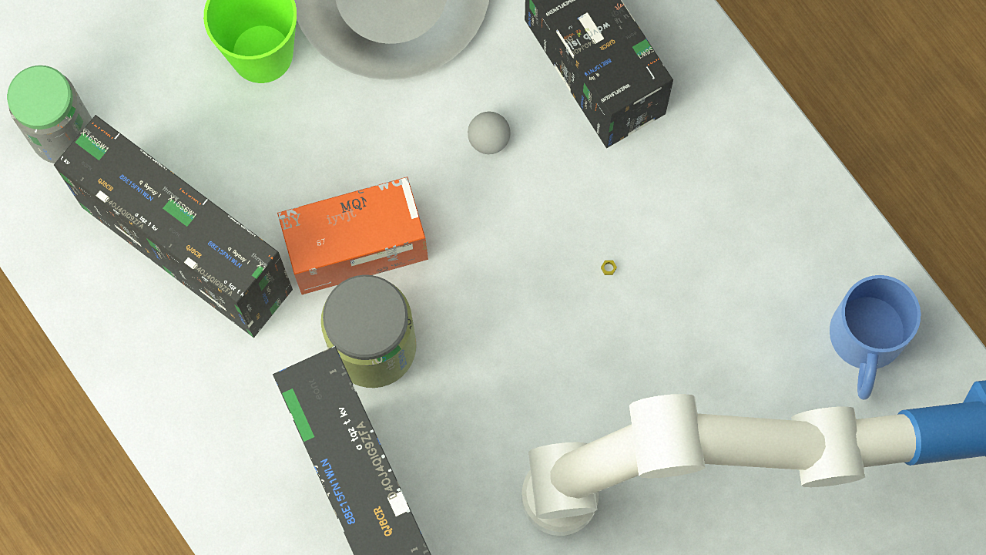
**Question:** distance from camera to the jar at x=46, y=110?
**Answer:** It's about 2.03 m away.

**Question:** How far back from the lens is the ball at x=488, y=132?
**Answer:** Depth: 2.11 m.

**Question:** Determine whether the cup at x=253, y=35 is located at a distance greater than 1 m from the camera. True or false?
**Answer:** true

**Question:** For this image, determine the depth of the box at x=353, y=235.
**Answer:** I'd say 2.05 m.

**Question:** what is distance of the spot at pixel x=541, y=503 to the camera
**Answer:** 1.95 m from the camera.

